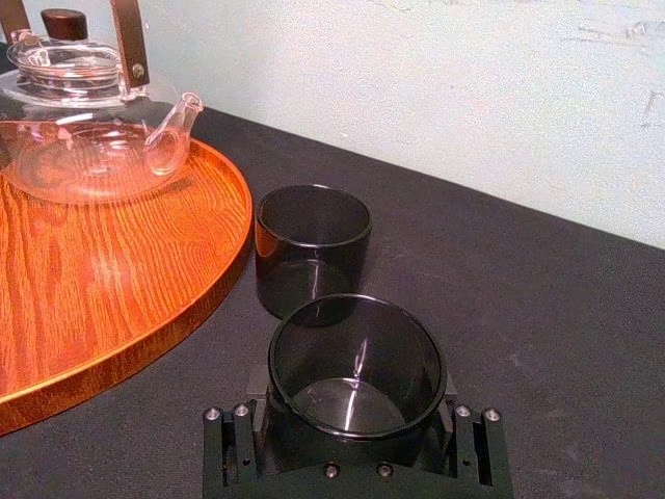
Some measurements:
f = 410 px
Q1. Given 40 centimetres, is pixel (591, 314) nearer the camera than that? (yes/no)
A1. Yes.

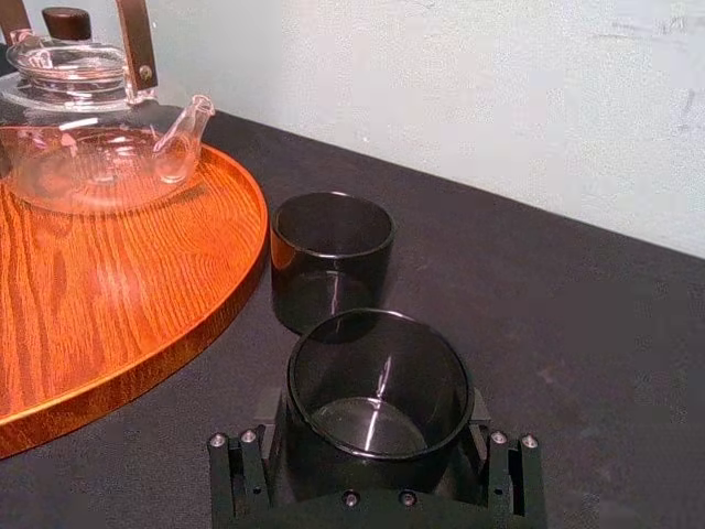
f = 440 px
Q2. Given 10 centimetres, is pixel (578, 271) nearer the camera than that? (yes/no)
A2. No.

